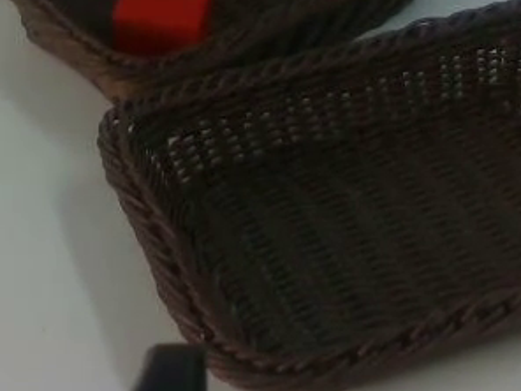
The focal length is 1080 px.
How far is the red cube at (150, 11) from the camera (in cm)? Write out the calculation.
Actual size ~ 5.1 cm
Opposite edges: (115, 8), (206, 17)
Apparent size = sqrt((206 - 115)**2 + (17 - 8)**2) = 91 px
Distance from the camera = focal length * actual size / apparent size = 1080 * 5.1 / 91 = 60.5 cm
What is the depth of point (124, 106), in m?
0.544
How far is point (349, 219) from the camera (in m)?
0.555
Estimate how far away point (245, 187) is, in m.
0.569
